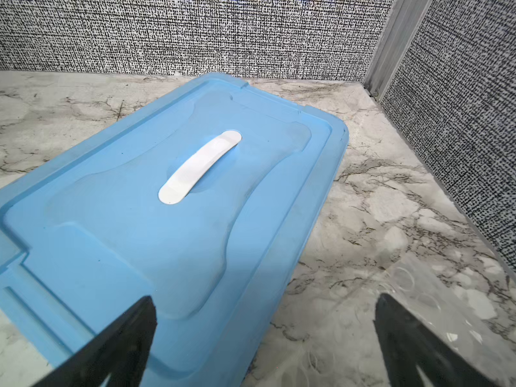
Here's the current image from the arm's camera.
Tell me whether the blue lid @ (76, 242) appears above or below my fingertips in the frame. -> above
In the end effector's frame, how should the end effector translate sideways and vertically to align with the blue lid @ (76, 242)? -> left: 13.6 centimetres, then down: 2.0 centimetres
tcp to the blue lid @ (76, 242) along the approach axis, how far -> about 6.6 centimetres
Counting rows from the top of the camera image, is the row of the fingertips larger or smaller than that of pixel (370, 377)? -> smaller
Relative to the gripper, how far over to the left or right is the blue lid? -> left: 13.6 centimetres
